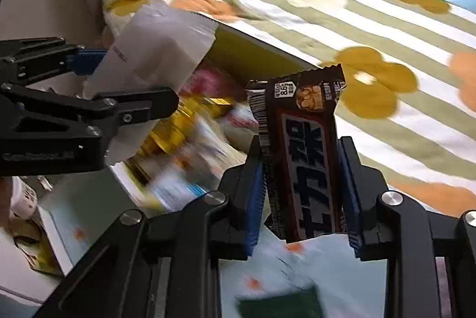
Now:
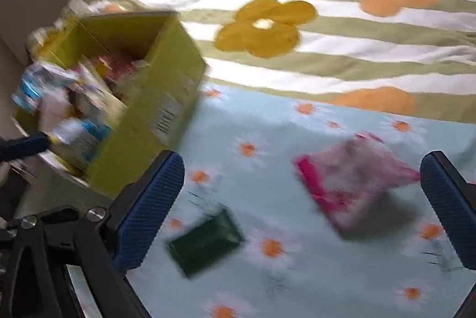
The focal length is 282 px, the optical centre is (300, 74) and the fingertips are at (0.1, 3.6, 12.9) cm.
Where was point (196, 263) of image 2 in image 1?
out of view
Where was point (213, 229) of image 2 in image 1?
[296, 303]
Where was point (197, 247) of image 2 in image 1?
[272, 315]
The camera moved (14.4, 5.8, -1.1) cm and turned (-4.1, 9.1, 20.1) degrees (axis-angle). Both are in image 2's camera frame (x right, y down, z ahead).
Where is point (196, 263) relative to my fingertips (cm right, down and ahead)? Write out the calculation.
Same point in image 1: out of view, so can't triangulate
Depth ≈ 25.6 cm
Right of the camera ≈ -12.0 cm
Down from the camera ≈ 21.8 cm
Offset = (right, down, depth) − fingertips = (-12.0, 21.8, 25.6) − (0.1, 3.6, 12.9) = (-12.1, 18.2, 12.7) cm
Between the fingers? no
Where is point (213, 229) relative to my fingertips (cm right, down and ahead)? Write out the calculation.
Same point in image 1: (296, 303)
Lens distortion: too large to triangulate
Depth ≈ 28.4 cm
Right of the camera ≈ -10.2 cm
Down from the camera ≈ 18.2 cm
Offset = (right, down, depth) − fingertips = (-10.2, 18.2, 28.4) − (0.1, 3.6, 12.9) = (-10.3, 14.6, 15.5) cm
Between the fingers? no
